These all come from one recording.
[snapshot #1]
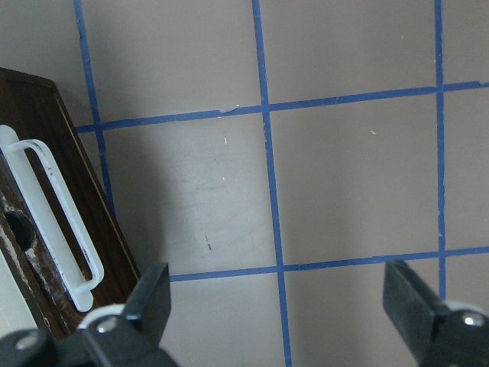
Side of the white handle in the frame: left.
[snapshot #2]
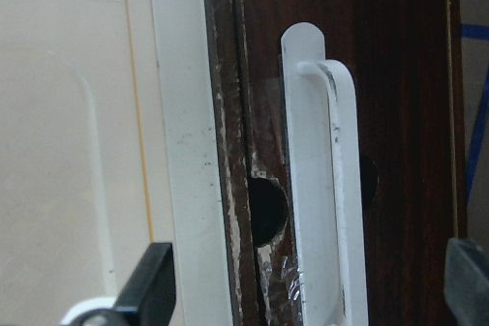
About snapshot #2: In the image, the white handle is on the right.
